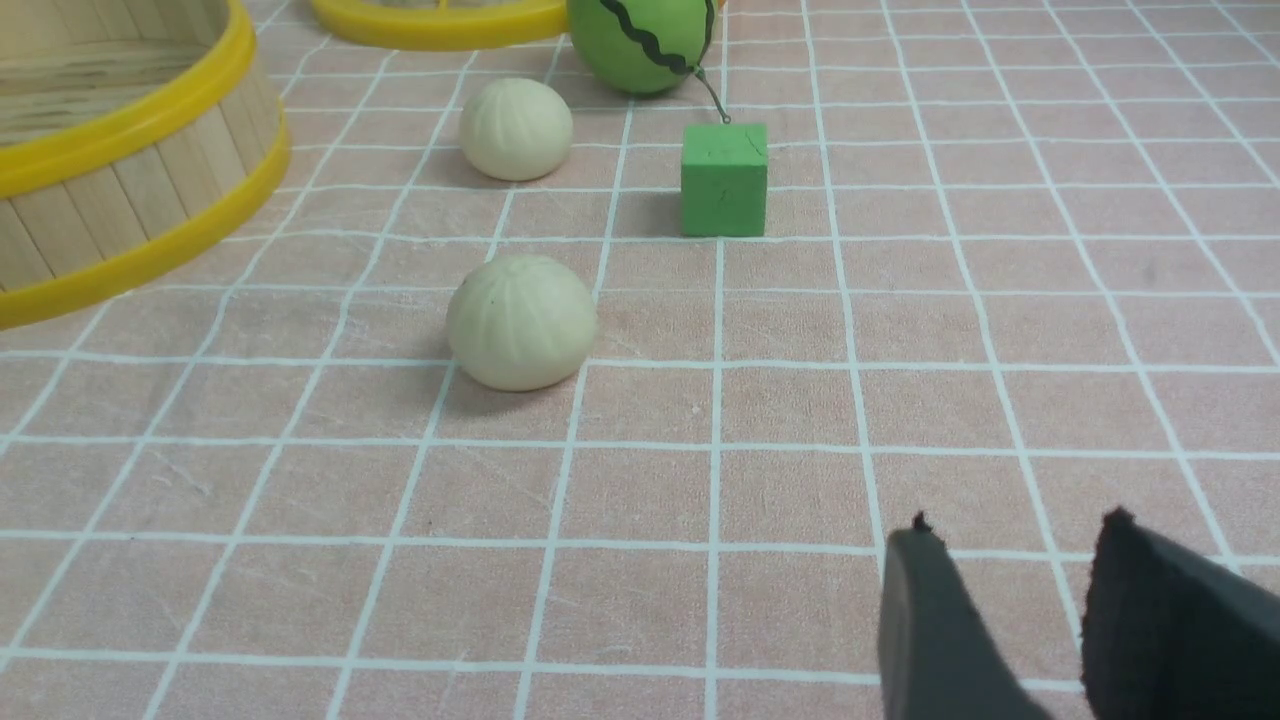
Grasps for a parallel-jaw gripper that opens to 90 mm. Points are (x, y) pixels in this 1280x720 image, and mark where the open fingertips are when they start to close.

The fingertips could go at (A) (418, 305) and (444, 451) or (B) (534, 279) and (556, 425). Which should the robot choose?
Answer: B

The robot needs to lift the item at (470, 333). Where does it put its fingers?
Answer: [[457, 410], [601, 290]]

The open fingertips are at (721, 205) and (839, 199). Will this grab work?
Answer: No

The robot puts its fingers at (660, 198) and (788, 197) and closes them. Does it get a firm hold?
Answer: Yes

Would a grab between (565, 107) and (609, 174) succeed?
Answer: No

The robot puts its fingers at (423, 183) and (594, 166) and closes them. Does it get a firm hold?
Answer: No

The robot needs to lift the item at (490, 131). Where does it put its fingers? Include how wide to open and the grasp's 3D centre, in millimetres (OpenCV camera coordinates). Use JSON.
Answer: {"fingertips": [[435, 157], [600, 139]], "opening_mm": 80, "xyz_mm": [-69, -112, 446]}

